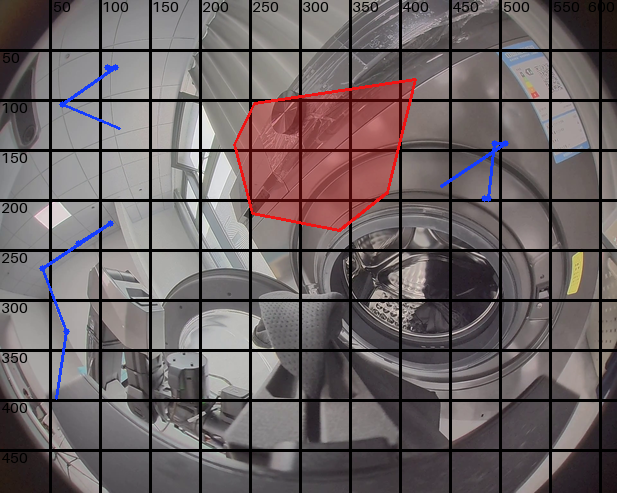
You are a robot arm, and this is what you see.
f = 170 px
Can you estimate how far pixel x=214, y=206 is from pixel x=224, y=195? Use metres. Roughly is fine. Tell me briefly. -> Roughly 0.5 meters in a straight line.
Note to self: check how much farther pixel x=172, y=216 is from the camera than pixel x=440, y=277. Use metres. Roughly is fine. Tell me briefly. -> 2.5 meters, approximately.
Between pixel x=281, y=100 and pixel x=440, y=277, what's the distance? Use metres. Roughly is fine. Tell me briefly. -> approx 0.6 meters
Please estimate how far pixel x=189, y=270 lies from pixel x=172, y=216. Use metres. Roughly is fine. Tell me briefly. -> They're about 1.2 meters apart.
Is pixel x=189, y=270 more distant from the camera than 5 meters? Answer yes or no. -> no
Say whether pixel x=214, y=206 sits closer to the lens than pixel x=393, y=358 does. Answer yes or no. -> no
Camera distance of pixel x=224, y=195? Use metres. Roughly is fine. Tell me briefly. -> Approximately 2.0 meters.
